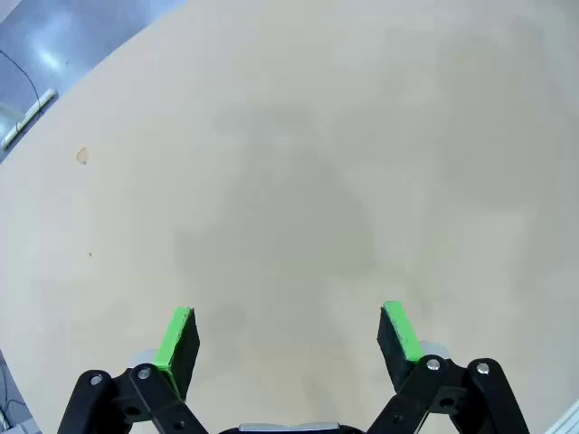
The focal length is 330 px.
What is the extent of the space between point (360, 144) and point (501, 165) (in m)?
0.13

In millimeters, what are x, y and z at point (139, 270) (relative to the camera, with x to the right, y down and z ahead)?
(-132, 43, 269)

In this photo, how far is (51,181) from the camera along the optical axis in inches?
11.63

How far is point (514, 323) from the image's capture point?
0.739ft

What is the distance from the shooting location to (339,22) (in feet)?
0.90

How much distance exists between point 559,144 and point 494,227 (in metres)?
0.12

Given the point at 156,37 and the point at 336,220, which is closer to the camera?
the point at 336,220

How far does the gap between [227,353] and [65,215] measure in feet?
0.71

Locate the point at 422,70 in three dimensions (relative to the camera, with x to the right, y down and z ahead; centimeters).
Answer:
(12.3, -13.8, 26.0)

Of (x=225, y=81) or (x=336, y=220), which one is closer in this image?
(x=336, y=220)

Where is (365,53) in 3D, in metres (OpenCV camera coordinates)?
(0.071, -0.155, 0.268)

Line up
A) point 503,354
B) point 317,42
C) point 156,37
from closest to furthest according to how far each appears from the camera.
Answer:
point 503,354
point 317,42
point 156,37

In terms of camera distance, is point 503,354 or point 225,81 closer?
point 503,354

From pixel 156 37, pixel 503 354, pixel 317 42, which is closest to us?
pixel 503 354

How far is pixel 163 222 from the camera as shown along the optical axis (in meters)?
0.27

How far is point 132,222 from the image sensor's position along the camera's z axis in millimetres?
275

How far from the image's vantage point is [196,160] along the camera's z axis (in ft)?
0.90

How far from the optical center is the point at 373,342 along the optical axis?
240 mm

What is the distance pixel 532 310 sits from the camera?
22.4 cm

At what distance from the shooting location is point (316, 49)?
27.4 cm

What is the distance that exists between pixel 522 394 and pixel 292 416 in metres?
0.21

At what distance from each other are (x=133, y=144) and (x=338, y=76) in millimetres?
201

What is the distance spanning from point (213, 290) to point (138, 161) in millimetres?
139
